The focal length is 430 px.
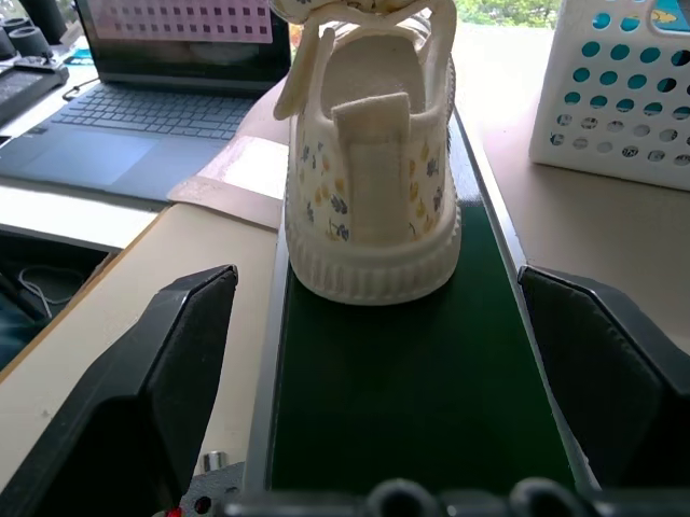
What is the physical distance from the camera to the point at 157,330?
68 millimetres

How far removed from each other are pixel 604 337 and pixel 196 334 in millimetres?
70

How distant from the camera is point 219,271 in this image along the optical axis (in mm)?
96

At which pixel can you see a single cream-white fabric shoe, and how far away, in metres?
[372,183], 0.106 metres

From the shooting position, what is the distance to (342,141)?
0.331ft

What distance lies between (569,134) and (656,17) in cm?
6.9

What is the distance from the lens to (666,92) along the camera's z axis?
9.09 inches

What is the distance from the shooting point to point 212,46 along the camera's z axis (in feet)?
1.684

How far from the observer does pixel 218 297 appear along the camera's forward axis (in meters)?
0.090

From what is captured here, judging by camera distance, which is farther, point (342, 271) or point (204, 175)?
point (204, 175)

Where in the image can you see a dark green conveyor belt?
(430, 397)

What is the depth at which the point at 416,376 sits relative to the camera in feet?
0.360

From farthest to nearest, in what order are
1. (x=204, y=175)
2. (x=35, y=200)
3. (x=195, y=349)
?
(x=35, y=200) > (x=204, y=175) > (x=195, y=349)

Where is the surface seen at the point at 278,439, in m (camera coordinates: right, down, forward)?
(-0.016, 0.044, 0.102)

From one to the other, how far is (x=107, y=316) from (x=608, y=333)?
0.690ft

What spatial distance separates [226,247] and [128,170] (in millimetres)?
232

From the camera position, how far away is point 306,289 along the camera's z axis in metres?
0.131

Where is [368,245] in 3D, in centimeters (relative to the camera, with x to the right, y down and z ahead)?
(0.6, -0.4, 11.5)

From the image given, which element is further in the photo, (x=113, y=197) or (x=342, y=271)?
(x=113, y=197)
